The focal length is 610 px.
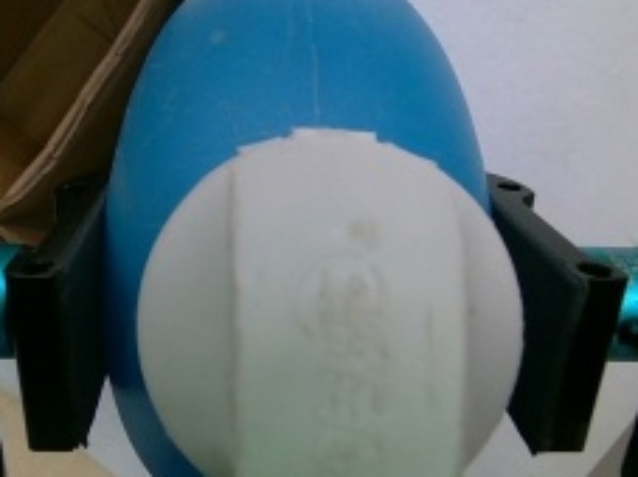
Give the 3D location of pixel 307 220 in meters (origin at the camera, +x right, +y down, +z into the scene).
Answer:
(-0.001, -0.002, 0.059)

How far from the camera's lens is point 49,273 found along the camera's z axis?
2.90 inches

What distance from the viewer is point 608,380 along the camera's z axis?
1.163 ft

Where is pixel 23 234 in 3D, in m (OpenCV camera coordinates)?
(-0.088, -0.001, 0.172)

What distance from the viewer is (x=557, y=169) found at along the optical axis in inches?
13.57

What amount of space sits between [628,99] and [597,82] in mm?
18

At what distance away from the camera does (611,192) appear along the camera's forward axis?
1.140 ft

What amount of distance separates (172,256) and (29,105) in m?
0.301

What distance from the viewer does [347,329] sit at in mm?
56

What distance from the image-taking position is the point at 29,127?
318 millimetres

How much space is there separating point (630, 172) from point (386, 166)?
12.80 inches

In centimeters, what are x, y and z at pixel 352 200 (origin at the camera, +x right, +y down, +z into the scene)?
(0.3, -0.4, 6.1)

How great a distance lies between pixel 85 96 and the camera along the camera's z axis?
165 mm

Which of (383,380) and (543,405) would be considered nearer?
(383,380)

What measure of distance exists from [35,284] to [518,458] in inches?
13.22

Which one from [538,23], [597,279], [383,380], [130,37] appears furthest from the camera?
[538,23]

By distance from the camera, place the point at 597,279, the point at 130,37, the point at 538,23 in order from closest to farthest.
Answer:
the point at 597,279 < the point at 130,37 < the point at 538,23

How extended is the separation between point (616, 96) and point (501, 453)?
202mm

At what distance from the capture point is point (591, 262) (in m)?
0.086

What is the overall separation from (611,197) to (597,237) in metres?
0.022

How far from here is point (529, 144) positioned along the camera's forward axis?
0.342 m

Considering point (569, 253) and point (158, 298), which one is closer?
point (158, 298)
